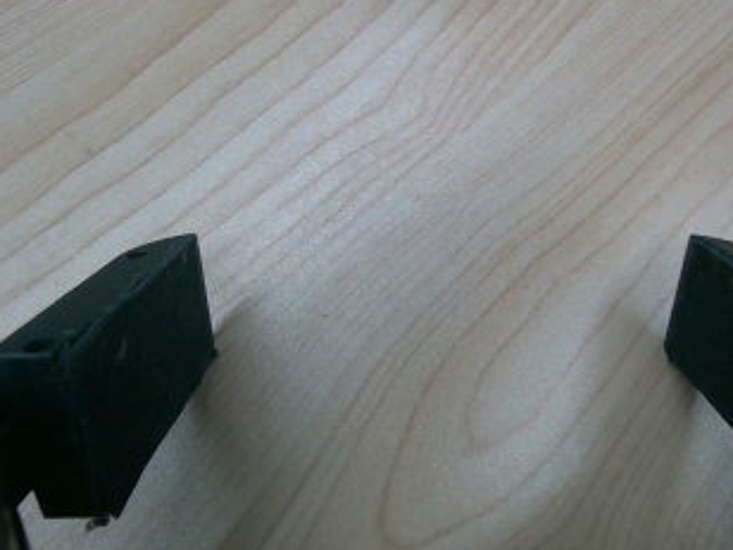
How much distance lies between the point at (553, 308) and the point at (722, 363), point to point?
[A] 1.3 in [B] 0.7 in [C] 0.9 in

A

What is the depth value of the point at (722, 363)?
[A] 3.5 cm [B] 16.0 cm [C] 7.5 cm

C

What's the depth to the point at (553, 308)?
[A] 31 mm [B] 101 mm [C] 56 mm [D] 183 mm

B

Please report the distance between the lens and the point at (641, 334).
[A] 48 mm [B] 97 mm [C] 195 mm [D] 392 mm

B

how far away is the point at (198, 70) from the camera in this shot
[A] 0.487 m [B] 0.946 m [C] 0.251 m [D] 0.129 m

D

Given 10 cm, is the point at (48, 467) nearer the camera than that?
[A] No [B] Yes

B

